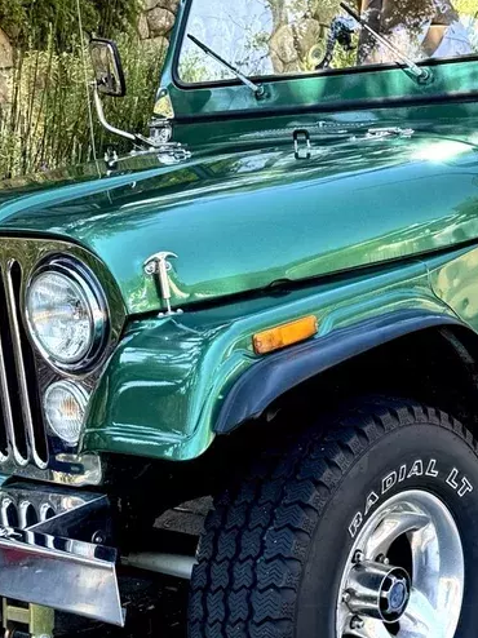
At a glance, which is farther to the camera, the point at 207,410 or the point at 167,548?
the point at 167,548

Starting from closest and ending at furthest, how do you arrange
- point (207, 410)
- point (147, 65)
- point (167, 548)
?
1. point (207, 410)
2. point (167, 548)
3. point (147, 65)

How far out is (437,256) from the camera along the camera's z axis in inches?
118

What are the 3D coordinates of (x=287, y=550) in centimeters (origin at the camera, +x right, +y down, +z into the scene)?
(10, 45, 254)

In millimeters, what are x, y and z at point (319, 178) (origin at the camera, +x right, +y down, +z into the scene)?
(188, -326, 2988)

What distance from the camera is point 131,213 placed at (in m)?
2.76

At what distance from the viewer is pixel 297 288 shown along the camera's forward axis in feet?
9.08

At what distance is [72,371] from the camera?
105 inches

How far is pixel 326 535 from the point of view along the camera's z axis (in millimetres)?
2580

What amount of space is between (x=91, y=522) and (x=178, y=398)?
1.22 feet

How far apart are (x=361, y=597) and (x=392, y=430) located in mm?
370

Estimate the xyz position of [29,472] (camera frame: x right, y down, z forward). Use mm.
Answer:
(-443, 324, 2800)

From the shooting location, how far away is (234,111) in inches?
164

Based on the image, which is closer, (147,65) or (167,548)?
(167,548)

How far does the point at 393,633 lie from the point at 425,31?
1.85 metres

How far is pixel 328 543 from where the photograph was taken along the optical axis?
102 inches

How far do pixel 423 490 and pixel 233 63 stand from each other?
188cm

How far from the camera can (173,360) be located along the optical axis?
246 cm

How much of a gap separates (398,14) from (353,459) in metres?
1.85

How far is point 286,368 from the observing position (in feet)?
8.15

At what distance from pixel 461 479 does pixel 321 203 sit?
708 mm

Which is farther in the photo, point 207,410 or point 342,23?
point 342,23

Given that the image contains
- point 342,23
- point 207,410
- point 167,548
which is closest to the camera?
point 207,410
